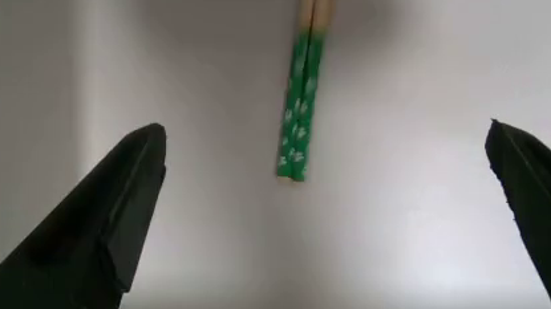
[request] Please tell me the depth of the spot at column 181, row 97 as seen from the camera.
A) 21 centimetres
B) 35 centimetres
C) 13 centimetres
D) 7 centimetres
[reply] A) 21 centimetres
[request] How much distance separates the camera from the chopsticks located at column 306, row 106?
A) 21 centimetres
B) 10 centimetres
[reply] A) 21 centimetres
[request] Work out how far the pale drawer floor located at column 538, row 40 is from the camera's viewpoint.
A) 6 centimetres
B) 19 centimetres
C) 10 centimetres
[reply] B) 19 centimetres
[request] Using depth, how far is the spot at column 181, row 97 from the pale drawer floor located at column 538, row 40?
A) 35 centimetres
B) 17 centimetres
[reply] B) 17 centimetres
[request] Along the viewing direction, how far away is the spot at column 324, row 307?
A) 24 centimetres
B) 3 centimetres
C) 6 centimetres
D) 12 centimetres
[reply] A) 24 centimetres
[request] Compute the norm of the vector from the chopsticks located at column 306, row 106 to the spot at column 324, row 307.
A) 112 centimetres
B) 24 centimetres
C) 11 centimetres
D) 52 centimetres
[reply] C) 11 centimetres
[request] Please identify which of the spot at column 336, row 36 and the spot at column 343, row 248 is nearest the camera.
A) the spot at column 336, row 36
B) the spot at column 343, row 248
[reply] A) the spot at column 336, row 36
[request] From the camera, how far is the spot at column 466, row 120?
A) 21 centimetres
B) 10 centimetres
C) 80 centimetres
D) 41 centimetres
[reply] A) 21 centimetres
